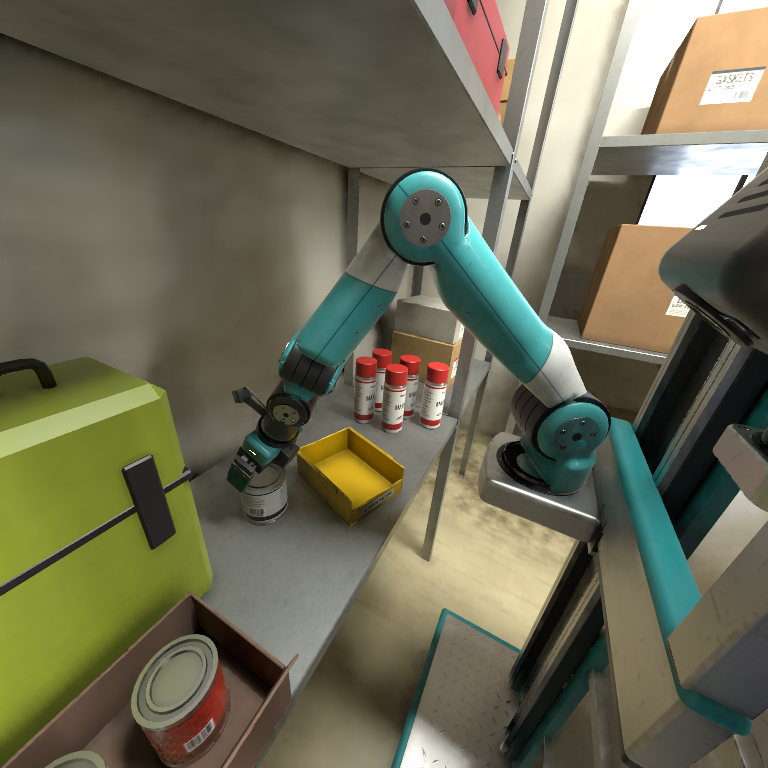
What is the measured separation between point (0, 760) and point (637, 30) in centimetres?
250.1

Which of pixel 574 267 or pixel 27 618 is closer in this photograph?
pixel 27 618

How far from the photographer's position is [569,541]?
147.7cm

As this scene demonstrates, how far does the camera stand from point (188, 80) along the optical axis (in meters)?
0.413

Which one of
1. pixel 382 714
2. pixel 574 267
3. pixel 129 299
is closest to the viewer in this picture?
pixel 129 299

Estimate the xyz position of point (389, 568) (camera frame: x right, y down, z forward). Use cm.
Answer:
(2.3, 76.5, 129.2)

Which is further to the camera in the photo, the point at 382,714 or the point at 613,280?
the point at 613,280

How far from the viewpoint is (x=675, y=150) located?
1041 mm

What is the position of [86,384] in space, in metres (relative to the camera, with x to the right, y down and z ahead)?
(-0.311, 0.001, 0.325)

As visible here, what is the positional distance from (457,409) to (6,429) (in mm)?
934

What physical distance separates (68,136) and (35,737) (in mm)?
669

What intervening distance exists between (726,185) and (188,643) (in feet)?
7.819

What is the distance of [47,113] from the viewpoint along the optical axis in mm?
387

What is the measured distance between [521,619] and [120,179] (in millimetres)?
1635

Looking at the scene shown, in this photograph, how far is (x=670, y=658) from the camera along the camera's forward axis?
228 millimetres

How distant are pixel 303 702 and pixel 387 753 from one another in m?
0.262

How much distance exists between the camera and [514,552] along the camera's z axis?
1402 mm

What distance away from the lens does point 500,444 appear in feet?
1.897

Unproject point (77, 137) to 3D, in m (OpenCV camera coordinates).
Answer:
(-0.408, -0.329, 0.415)

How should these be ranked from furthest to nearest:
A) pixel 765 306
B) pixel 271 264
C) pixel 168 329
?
pixel 271 264 → pixel 168 329 → pixel 765 306

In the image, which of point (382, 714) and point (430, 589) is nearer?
point (382, 714)

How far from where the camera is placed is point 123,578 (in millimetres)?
354

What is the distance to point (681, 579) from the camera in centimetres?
27.5
